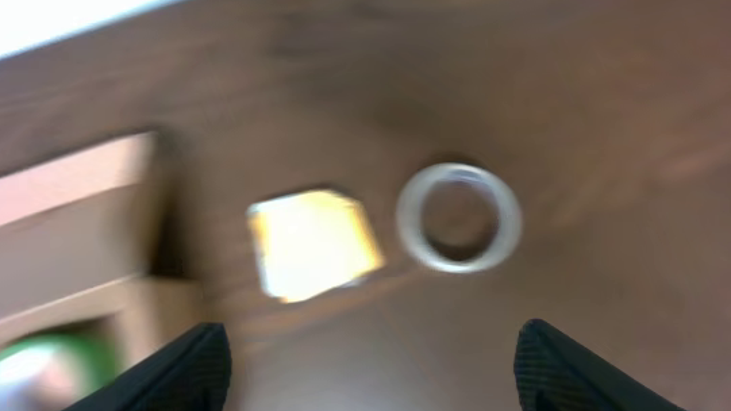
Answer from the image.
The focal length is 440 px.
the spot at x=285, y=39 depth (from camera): 16.6 in.
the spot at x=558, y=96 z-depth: 16.0 in.
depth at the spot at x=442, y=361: 14.2 in.
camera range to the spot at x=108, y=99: 16.2 in.
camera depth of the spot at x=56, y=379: 12.6 in.
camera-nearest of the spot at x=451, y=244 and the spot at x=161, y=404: The spot at x=161, y=404.
